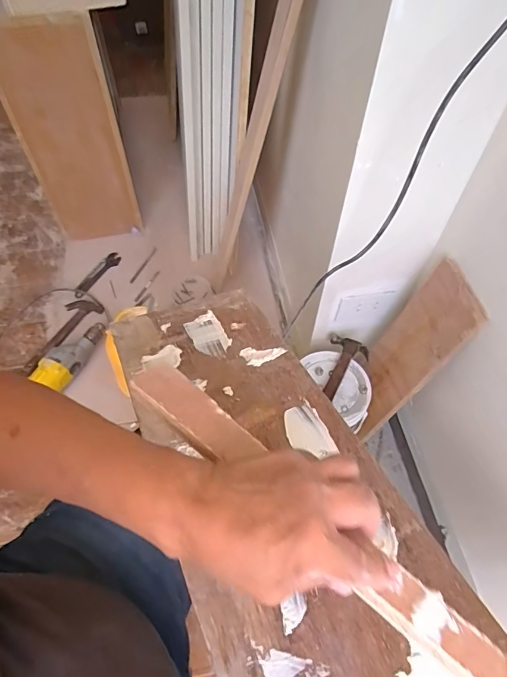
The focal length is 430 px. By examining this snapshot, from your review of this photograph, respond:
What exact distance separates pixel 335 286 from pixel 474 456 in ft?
1.292

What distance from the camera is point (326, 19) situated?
28.22 inches

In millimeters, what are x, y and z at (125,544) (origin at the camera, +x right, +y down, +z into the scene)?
(-137, 220, 454)

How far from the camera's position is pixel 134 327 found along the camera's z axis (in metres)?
0.609

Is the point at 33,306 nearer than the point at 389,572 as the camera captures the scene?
No

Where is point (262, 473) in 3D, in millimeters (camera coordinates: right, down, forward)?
(6, 88, 279)

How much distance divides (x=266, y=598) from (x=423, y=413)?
0.712 meters

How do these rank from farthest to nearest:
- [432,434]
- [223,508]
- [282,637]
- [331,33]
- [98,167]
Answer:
[98,167] > [432,434] > [331,33] > [282,637] > [223,508]

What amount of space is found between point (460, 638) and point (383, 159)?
57.5cm

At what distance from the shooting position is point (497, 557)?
0.741 meters

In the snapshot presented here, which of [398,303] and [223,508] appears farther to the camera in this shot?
[398,303]

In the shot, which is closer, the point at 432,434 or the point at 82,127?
the point at 432,434

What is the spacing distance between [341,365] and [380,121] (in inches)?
18.97

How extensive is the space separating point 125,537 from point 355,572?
0.287m

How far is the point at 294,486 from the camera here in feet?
0.870

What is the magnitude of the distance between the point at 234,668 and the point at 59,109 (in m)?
1.316

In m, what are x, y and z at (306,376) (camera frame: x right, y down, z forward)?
(0.068, 0.048, 0.543)

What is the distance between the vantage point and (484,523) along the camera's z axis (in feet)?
2.510

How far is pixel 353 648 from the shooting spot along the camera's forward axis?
325 mm

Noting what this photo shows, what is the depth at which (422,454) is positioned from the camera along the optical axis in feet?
3.006

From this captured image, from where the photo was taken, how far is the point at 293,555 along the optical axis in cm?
24.5

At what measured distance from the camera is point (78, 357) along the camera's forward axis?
1072mm

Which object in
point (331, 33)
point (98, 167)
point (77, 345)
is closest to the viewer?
point (331, 33)
